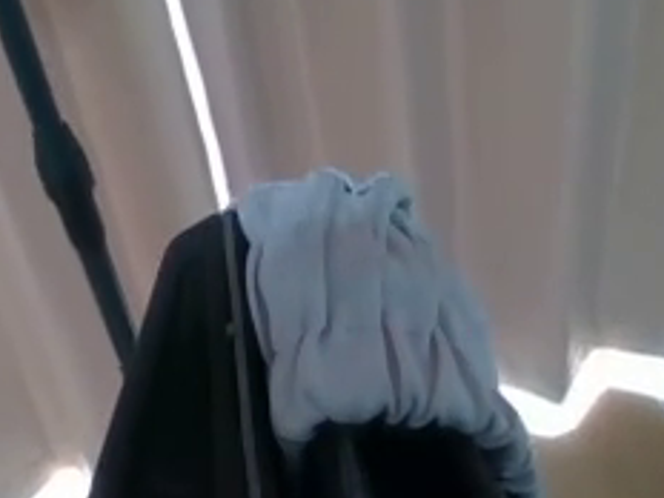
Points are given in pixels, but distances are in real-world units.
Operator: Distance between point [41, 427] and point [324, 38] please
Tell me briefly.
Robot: Best guess: 650 millimetres.
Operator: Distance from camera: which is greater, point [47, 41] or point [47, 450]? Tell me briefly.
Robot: Point [47, 450] lies farther out.
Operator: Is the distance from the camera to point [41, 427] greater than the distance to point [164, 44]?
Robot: yes
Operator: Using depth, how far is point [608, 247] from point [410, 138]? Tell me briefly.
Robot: Straight line: 340 millimetres.
